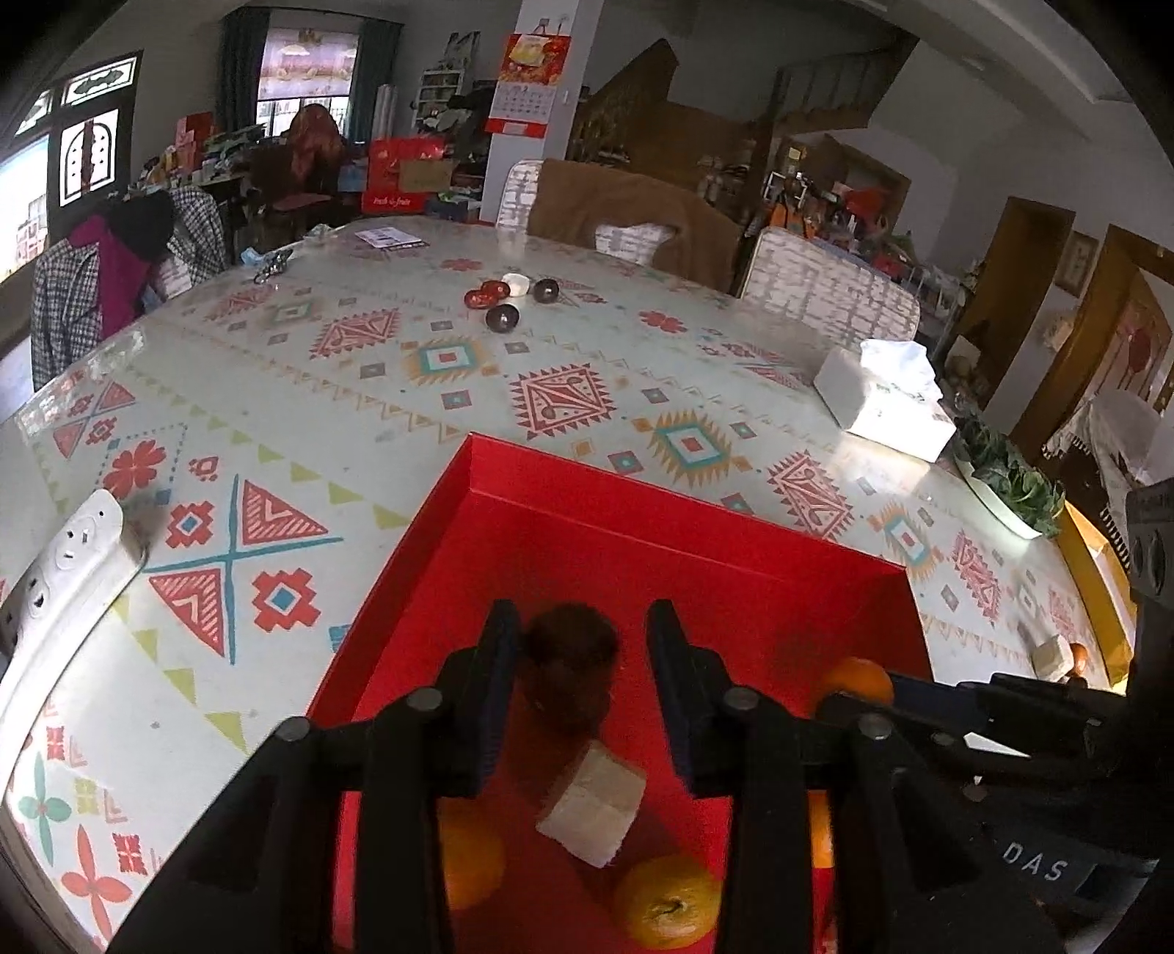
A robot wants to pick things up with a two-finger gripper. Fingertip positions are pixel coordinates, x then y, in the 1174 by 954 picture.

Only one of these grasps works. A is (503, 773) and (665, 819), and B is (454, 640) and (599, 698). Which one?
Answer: A

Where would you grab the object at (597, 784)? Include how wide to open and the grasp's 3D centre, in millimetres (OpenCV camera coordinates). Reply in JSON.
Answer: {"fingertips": [[514, 778], [649, 830]], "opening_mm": 47, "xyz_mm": [-1, 98, 117]}

